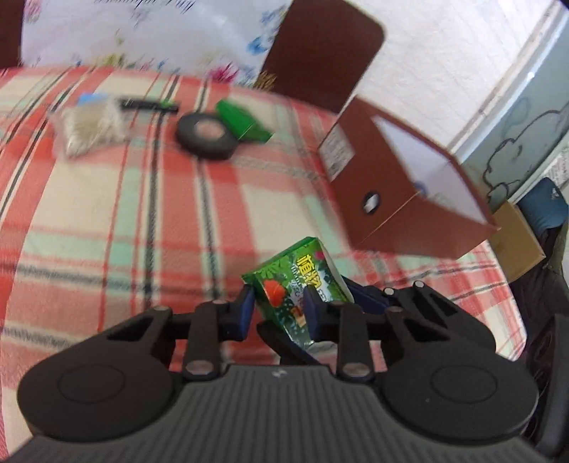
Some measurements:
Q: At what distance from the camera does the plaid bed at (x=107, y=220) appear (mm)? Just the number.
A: 172
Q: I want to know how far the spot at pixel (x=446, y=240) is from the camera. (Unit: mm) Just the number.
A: 296
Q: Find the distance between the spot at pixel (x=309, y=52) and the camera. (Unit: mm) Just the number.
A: 384
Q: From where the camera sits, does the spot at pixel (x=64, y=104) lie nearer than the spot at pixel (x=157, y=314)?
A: No.
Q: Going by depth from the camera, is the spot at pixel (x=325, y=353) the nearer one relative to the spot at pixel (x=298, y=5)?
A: Yes.
